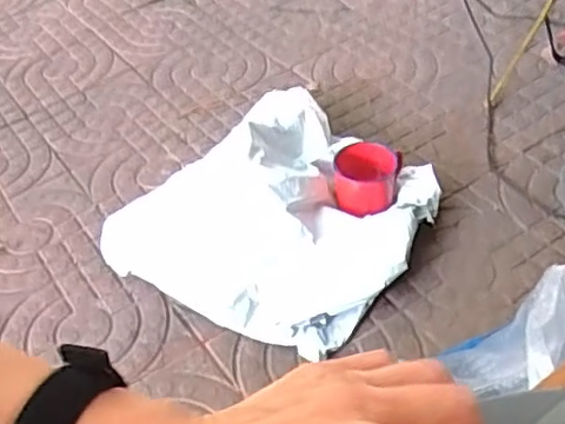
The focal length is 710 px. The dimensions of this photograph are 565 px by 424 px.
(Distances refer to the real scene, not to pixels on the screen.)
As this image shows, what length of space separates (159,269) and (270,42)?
0.738m

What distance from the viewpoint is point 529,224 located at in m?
1.083

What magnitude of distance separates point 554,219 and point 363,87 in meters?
0.479

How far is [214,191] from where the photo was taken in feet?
3.469

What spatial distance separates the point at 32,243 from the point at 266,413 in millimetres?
958

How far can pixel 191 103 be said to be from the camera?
4.671 feet

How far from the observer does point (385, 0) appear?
5.351ft

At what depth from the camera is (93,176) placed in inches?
51.38

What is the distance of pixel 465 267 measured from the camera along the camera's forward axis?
1.019 meters

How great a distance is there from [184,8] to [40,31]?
15.46 inches

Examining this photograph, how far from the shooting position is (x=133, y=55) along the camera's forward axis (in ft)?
5.290

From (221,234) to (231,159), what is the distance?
121 mm

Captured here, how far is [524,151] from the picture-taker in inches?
48.54

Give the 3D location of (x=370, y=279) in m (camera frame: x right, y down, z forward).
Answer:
(0.120, 0.093, 0.979)

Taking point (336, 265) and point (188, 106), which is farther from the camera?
point (188, 106)

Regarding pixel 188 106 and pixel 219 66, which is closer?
pixel 188 106

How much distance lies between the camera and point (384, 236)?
1024mm

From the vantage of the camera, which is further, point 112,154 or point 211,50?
point 211,50

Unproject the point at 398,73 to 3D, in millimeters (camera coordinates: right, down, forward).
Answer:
(229, -275, 1422)

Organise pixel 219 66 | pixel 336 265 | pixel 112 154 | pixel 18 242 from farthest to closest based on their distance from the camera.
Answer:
pixel 219 66, pixel 112 154, pixel 18 242, pixel 336 265

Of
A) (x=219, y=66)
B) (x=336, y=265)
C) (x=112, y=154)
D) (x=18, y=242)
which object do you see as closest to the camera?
(x=336, y=265)

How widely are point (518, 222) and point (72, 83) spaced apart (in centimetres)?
99.0

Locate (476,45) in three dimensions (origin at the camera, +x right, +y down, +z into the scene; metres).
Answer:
(0.386, -0.333, 1.438)
